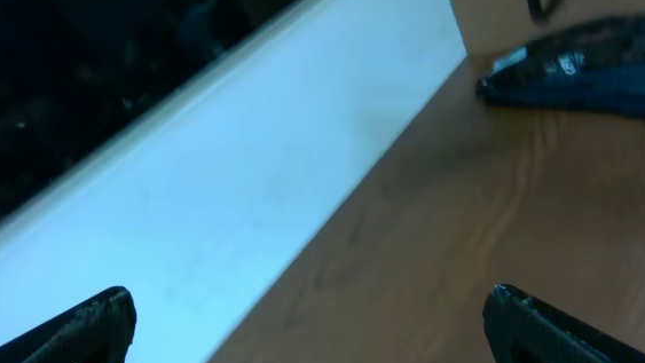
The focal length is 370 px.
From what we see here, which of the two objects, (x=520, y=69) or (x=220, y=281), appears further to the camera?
(x=520, y=69)

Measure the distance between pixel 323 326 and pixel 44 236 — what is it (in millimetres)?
420

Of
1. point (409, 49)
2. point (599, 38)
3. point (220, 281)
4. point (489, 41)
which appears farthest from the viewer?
point (489, 41)

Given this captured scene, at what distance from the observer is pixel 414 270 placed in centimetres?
58.5

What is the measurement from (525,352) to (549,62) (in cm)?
83.4

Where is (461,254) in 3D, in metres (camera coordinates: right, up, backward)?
(0.207, -0.110, -0.566)

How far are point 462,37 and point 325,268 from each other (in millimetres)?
780

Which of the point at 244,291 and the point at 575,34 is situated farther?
the point at 575,34

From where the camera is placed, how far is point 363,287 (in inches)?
23.89

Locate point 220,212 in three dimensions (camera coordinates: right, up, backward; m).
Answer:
(-0.179, -0.054, -0.650)

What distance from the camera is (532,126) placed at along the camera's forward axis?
0.709 metres

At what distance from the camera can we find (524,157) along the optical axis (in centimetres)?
65.9

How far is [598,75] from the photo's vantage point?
2.193 ft

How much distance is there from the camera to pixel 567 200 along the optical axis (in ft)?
1.803

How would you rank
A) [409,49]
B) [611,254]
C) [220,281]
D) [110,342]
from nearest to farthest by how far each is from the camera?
1. [110,342]
2. [611,254]
3. [220,281]
4. [409,49]

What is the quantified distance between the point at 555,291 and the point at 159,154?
0.578 metres

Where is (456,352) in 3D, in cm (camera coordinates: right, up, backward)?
(16.3, -20.8, -46.0)

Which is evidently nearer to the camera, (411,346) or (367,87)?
(411,346)

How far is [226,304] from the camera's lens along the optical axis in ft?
2.216

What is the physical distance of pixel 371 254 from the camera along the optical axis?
25.89 inches

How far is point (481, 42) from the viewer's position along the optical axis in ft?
3.358

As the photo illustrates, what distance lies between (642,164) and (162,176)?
0.709 m

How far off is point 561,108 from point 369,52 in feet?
1.314
